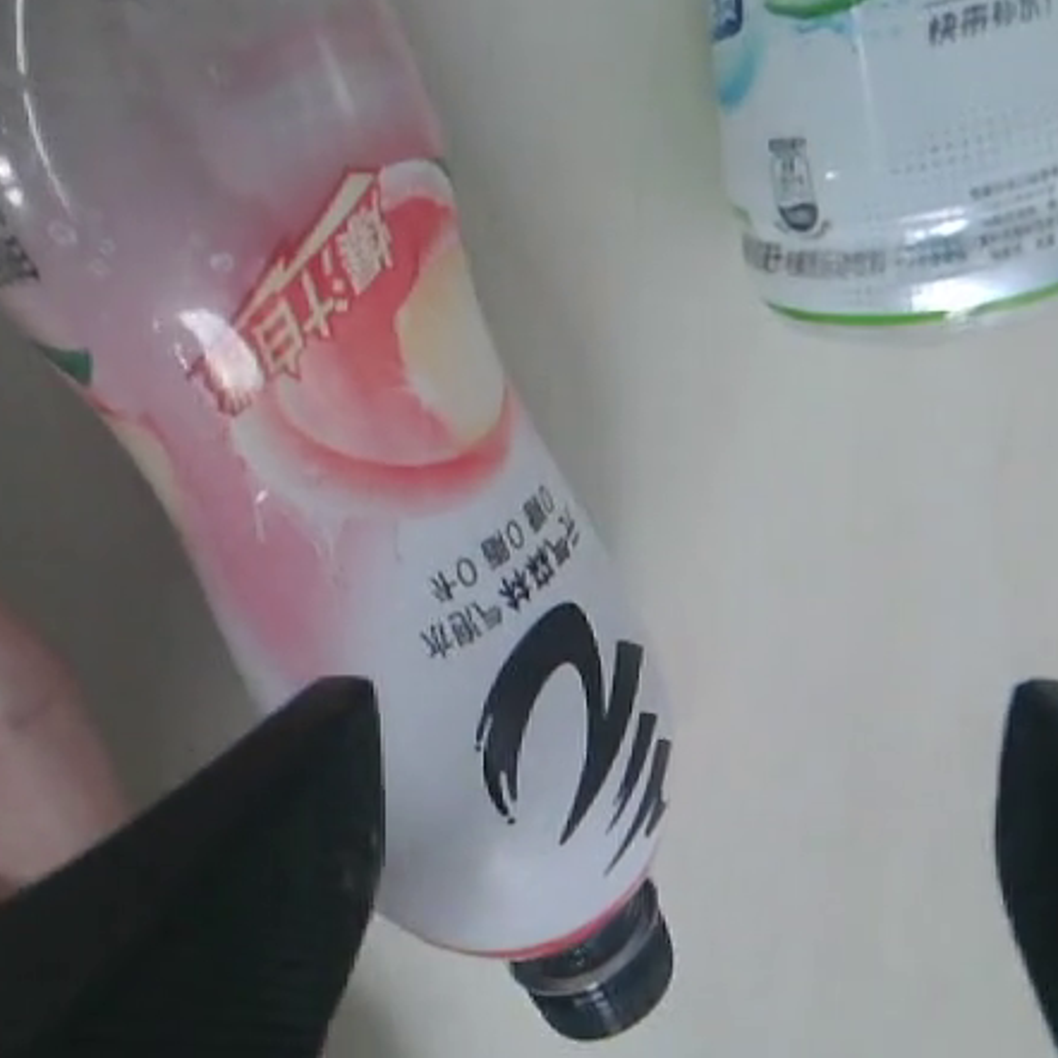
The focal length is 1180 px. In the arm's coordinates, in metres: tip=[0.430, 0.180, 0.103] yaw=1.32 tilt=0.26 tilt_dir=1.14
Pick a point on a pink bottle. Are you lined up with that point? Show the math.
Pink bottle: at (384, 484)
Going straight down, the gripper lands at: (530, 364)
Gap right in the picture ≈ -0.029 m
Gap up in the picture ≈ 0.006 m, ignoring height (the point only appears below the landing spot because of the viewpoint)
Picture right, in the arm's axes = (cos(yaw), sin(yaw)) = (cos(1.32), sin(1.32)) = (0.248, 0.969)
Picture up, in the arm's axes = (-sin(yaw), cos(yaw)) = (-0.969, 0.248)
Move = gap right × picture right + gap up × picture up = -0.029 × (0.248, 0.969) + 0.006 × (-0.969, 0.248) = (-0.013, -0.027) m
Goal = tip + move = (0.430, 0.180) + (-0.013, -0.027) = (0.417, 0.153) m
Distance to move = √((-0.013)² + (-0.027)²) = 0.030 m
Lined up (within 0.02 m)? 0.030 ≥ 0.02, so no
